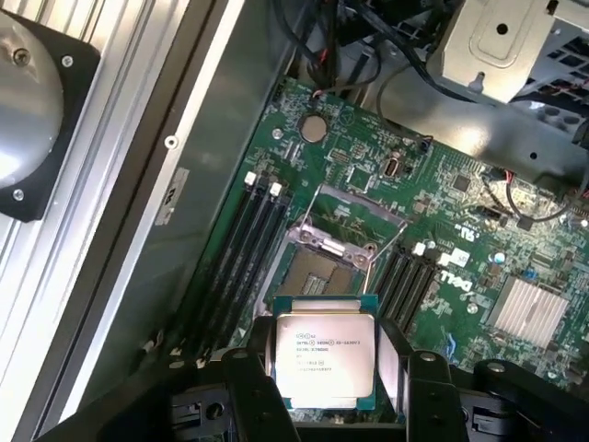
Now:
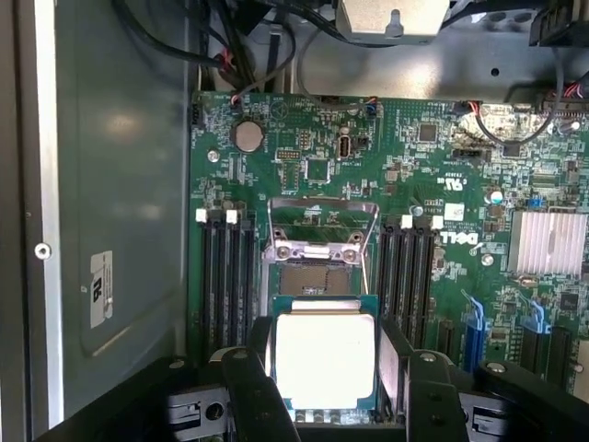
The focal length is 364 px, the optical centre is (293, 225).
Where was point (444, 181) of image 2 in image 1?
[460, 229]
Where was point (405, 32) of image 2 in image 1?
[483, 92]
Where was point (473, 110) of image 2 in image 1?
[506, 178]
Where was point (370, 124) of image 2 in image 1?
[417, 158]
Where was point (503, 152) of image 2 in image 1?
[518, 223]
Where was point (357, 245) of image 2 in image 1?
[370, 253]
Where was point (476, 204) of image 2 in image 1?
[479, 258]
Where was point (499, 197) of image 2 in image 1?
[501, 259]
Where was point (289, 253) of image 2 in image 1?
[309, 239]
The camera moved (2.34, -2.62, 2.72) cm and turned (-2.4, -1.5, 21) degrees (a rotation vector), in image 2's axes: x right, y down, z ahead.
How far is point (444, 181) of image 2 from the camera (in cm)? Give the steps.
In image 1: (460, 229)
Lens distortion: small
Corrected for the turn = (460, 229) rotated by (2.4, 1.5, -21) degrees = (460, 151)
Shift in y = 151 - 181 = -30 px
Pixels from centre = 151 - 225 = -74 px
Depth = (focal length * move down - pixels from centre * move ahead) / shift = (364 * (-2.62) - (-74) * 2.72) / (-30) = (-953.68 - (-201.28)) / (-30) = -752.4 / (-30) = 25.1 cm
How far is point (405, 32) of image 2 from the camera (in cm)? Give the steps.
In image 1: (483, 92)
Lens distortion: small
Corrected for the turn = (483, 92) rotated by (2.4, 1.5, -21) degrees = (434, 10)
Shift in x = 434 - 405 = 29 px
Pixels from centre = 434 - 293 = 141 px
Depth = (focal length * move right - pixels from centre * move ahead) / shift = (364 * 2.34 - 141 * 2.72) / 29 = (851.76 - 383.52) / 29 = 468.24 / 29 = 16.1 cm
